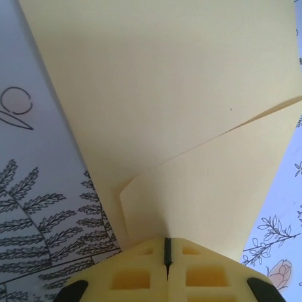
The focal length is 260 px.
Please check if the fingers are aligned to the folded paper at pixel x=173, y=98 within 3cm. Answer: Nope
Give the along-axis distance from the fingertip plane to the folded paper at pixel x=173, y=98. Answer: That'd be 17mm.
